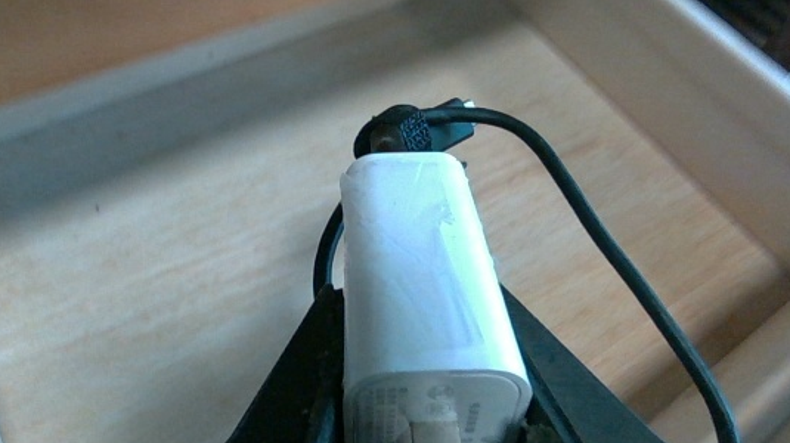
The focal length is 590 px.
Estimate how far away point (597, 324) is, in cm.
26.4
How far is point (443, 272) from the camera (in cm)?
8.0
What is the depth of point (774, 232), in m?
0.285
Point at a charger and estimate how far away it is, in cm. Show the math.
Pixel: (436, 387)
Opposite edges: (346, 341), (514, 339)
Size in pixels = sqrt((514 - 346)**2 + (341 - 339)**2) = 168 px
True size ~ 2.1 cm
Distance = focal length * true size / size in pixels = 590 * 2.1 / 168 = 7.4 cm
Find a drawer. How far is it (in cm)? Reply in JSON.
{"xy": [99, 242], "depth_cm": 26.7}
